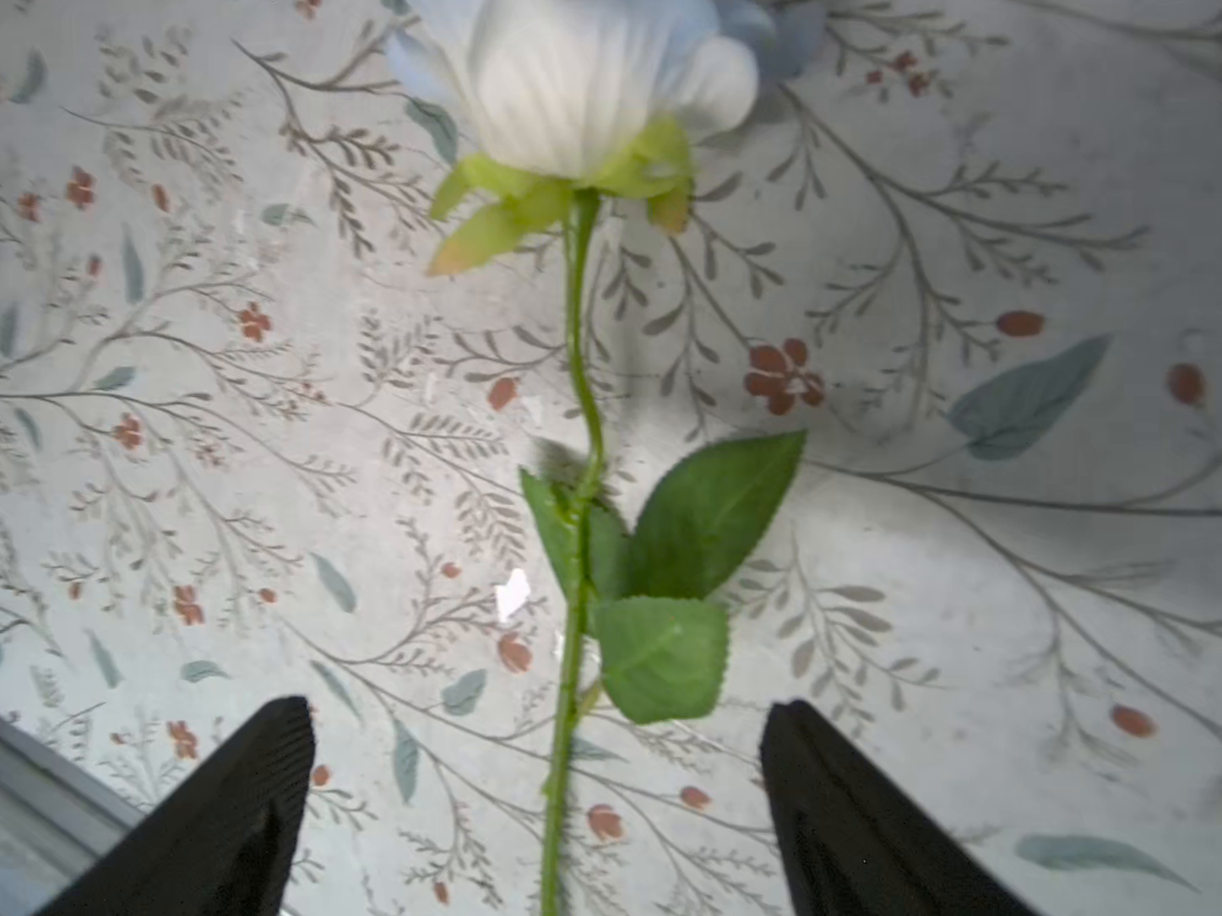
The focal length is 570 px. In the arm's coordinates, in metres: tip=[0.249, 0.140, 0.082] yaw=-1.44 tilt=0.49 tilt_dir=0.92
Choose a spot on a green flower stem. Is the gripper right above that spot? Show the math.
Green flower stem: pixel (592, 470)
Where the gripper would land: (631, 570)
Error right in the picture ~ -0.013 m
Error up in the picture ~ 0.025 m
Picture right, in the arm's axes = (cos(yaw), sin(yaw)) = (cos(-1.44), sin(-1.44)) = (0.130, -0.991)
Picture up, in the arm's axes = (-sin(yaw), cos(yaw)) = (0.991, 0.130)
Move = error right * picture right + error up * picture up = -0.013 * (0.130, -0.991) + 0.025 * (0.991, 0.130) = (0.023, 0.016) m
New position = tip + move = (0.249, 0.140) + (0.023, 0.016) = (0.272, 0.156) m
Distance to move = sqrt(0.023**2 + 0.016**2) = 0.028 m
Lined up (within 0.02 m)? 0.028 >= 0.02, so no
